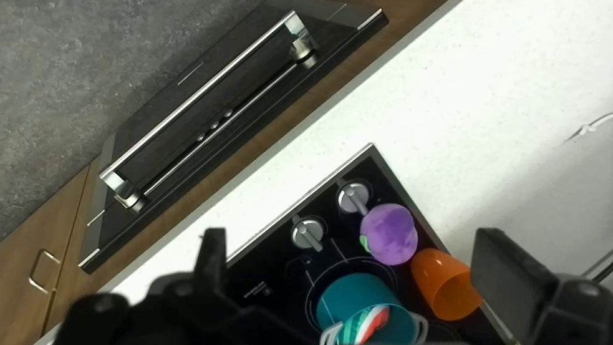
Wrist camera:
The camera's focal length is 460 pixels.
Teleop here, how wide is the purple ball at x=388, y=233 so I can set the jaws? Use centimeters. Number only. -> 7
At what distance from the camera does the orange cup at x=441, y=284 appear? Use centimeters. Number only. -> 57
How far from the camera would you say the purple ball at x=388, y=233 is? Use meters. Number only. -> 0.54
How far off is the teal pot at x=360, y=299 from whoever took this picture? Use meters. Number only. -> 0.57
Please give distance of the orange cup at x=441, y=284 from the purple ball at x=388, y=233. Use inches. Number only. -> 4
